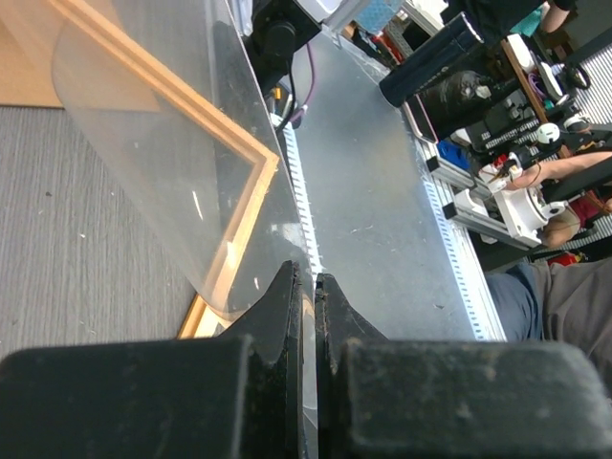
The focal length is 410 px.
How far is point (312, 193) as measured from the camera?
1.817 feet

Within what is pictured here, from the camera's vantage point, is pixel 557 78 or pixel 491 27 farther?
pixel 557 78

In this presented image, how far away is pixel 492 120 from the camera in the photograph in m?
3.485

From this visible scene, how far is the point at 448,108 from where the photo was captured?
3056 millimetres

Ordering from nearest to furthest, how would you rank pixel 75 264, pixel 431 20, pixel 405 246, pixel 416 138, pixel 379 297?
pixel 75 264
pixel 379 297
pixel 405 246
pixel 416 138
pixel 431 20

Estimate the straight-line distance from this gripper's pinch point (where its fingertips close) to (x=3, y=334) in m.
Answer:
0.239

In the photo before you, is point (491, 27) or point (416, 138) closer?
point (491, 27)

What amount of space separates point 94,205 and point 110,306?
88 mm

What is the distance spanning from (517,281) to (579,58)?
368.1 centimetres

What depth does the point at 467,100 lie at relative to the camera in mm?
2948

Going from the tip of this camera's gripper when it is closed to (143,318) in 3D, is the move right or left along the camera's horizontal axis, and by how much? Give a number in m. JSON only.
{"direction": "left", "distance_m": 0.133}

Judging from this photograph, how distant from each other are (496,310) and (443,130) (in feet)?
8.775

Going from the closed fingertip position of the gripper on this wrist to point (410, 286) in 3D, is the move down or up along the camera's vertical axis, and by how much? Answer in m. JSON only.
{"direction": "down", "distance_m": 0.066}

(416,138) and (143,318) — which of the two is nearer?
(143,318)

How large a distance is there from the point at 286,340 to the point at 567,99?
3.003 meters

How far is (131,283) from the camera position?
34.3 cm

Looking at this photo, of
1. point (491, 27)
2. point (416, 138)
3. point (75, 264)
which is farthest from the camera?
point (416, 138)

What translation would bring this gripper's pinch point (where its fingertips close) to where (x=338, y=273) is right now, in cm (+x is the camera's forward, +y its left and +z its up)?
(36.5, -3.8, -3.7)

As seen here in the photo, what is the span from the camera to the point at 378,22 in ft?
2.903

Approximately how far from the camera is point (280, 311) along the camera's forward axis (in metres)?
0.102

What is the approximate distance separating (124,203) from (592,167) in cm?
96.5

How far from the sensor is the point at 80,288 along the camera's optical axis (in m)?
0.315

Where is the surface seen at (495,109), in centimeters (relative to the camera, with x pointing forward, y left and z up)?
(342.1, -160.7, 101.5)

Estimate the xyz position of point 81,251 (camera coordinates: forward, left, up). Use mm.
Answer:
(327, 175, -17)

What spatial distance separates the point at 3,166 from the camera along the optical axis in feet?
1.038

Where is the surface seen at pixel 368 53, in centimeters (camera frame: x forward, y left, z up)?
(89.5, -13.7, 38.5)

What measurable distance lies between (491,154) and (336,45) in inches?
130.25
